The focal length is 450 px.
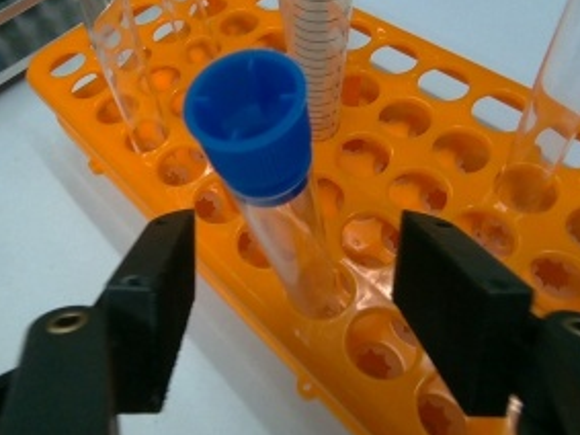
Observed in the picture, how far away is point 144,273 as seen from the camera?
71 millimetres

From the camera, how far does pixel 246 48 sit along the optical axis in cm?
18.8

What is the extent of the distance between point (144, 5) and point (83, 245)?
12.1cm

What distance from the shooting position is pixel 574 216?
0.138 metres

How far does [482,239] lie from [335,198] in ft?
0.152

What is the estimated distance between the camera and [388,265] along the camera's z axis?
5.24 inches

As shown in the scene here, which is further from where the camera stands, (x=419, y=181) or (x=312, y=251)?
(x=419, y=181)

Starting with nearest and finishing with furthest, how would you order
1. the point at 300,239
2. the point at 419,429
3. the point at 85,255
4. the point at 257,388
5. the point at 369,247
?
1. the point at 300,239
2. the point at 419,429
3. the point at 369,247
4. the point at 257,388
5. the point at 85,255

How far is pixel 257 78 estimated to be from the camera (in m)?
0.063

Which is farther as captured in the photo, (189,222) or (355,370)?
(355,370)

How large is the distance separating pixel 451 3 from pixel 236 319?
8.71 inches

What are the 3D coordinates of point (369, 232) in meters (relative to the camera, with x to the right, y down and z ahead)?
(0.024, 0.005, 0.140)

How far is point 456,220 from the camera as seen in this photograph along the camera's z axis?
140 mm

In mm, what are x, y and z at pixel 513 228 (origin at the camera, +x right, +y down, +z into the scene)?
(65, 3, 136)

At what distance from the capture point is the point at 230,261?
0.135 meters

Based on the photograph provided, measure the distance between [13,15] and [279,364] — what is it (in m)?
0.241

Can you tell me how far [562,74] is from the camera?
11.6 centimetres

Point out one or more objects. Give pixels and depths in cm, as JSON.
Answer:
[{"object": "blue-capped tube", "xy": [269, 169], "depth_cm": 6.2}]
